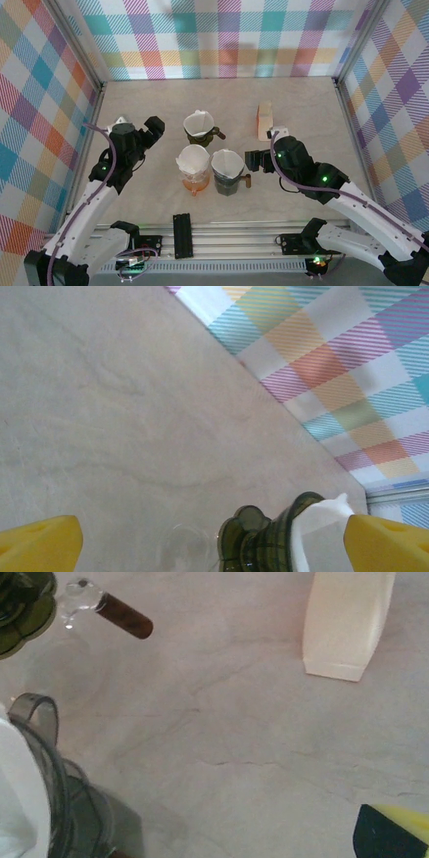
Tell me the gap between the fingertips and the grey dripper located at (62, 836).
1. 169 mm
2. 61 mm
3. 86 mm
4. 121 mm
3.
